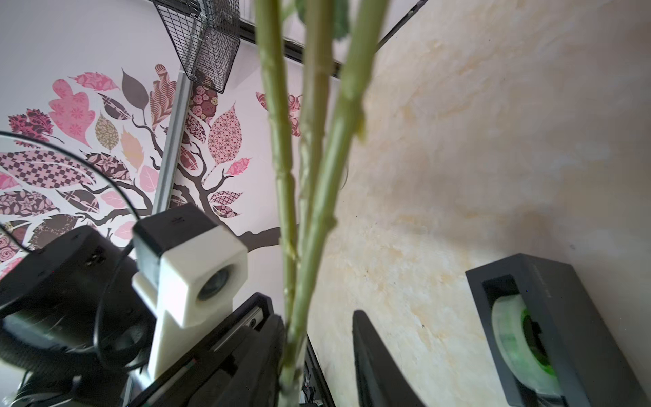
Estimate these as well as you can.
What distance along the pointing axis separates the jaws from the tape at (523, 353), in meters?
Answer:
Approximately 0.019 m.
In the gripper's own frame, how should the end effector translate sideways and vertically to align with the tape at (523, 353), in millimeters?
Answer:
You'd move 119 mm right and 48 mm down.
